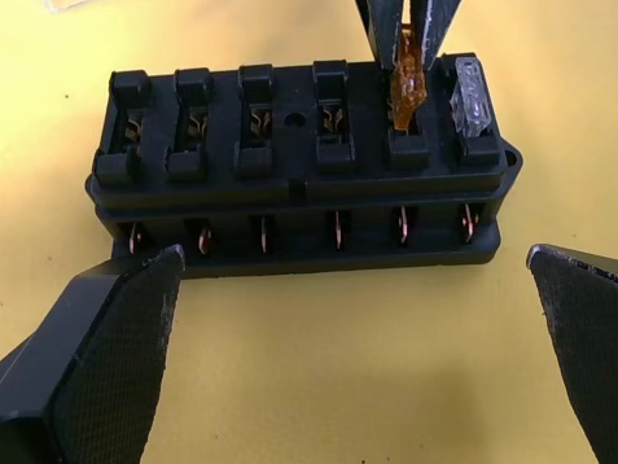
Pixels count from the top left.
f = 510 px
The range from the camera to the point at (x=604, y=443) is 3.0 in.
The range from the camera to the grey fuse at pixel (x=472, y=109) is 4.6 in.
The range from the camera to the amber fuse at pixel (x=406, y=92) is 4.4 in.
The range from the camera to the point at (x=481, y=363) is 4.9 in.
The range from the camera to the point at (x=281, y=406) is 4.8 in.
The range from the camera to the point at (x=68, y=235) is 5.8 in.
